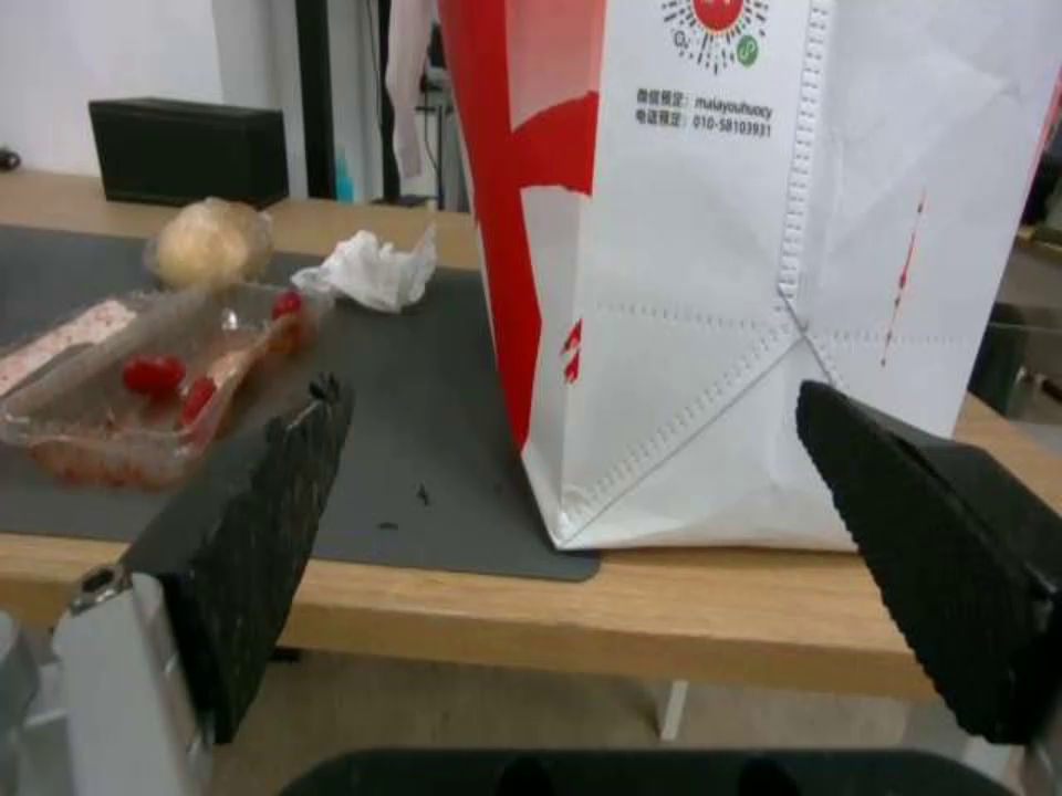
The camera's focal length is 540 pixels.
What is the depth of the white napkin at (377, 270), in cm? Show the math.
Physical span ≈ 13.6 cm
Opposite edges: (292, 278), (435, 266)
Span in the image = √((435 − 292)² + (278 − 266)²) = 144 px
Distance from the camera = focal length × physical span / span in the image = 540 × 13.6 / 144 = 51.0 cm
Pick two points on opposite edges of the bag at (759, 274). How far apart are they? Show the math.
Physical span ≈ 25.2 cm
Opposite edges: (483, 274), (1000, 274)
Span in the image = 1000 − 483 = 517 px
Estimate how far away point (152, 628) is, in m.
0.069
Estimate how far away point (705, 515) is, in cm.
27.7
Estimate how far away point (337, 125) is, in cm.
126.0
